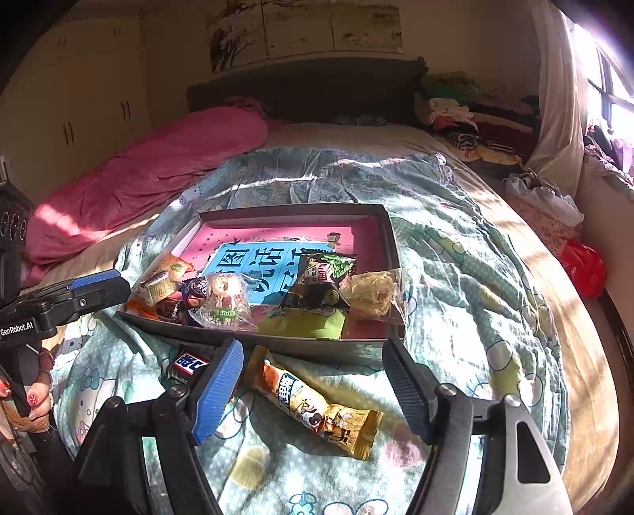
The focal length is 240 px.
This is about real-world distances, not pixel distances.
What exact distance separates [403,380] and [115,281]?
0.596 feet

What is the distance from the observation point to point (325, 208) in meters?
0.348

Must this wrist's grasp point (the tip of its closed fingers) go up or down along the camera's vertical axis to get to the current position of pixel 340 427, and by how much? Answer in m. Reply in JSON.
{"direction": "down", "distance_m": 0.062}

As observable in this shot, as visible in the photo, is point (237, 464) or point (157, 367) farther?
point (157, 367)

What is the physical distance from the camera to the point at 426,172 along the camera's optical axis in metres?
0.535

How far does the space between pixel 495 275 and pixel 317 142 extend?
96.7 cm

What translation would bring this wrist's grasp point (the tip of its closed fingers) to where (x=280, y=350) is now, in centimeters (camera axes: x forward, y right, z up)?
(5.8, -2.8, -2.2)

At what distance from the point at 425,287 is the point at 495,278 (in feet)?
0.304

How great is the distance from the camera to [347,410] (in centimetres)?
14.9

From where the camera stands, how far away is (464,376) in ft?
0.545

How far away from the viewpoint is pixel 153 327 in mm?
206

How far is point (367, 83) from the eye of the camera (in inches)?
56.67

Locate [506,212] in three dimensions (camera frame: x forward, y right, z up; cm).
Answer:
(37.9, 40.4, 13.5)

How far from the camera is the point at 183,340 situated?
209 mm

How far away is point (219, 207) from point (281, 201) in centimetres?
12.7

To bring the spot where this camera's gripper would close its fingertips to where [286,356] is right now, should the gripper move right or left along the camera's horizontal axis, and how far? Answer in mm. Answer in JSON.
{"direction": "left", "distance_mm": 24}

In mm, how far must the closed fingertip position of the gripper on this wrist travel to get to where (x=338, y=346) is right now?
49

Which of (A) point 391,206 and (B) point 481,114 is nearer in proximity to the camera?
(A) point 391,206

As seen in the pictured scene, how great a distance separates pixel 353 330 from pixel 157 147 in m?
0.812

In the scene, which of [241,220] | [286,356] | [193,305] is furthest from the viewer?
[241,220]

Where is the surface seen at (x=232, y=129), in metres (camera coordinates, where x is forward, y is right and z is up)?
(0.808, -0.326, 0.594)

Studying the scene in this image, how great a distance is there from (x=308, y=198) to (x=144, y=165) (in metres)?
0.548

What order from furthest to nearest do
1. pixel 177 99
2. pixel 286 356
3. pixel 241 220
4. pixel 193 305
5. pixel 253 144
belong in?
pixel 177 99, pixel 253 144, pixel 241 220, pixel 193 305, pixel 286 356

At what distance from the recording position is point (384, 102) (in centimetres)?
148.3

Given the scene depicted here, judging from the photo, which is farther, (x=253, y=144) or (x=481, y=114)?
(x=481, y=114)

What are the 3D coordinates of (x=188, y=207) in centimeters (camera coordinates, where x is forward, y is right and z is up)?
(48.5, -28.5, 15.8)

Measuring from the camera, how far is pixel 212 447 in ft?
0.468
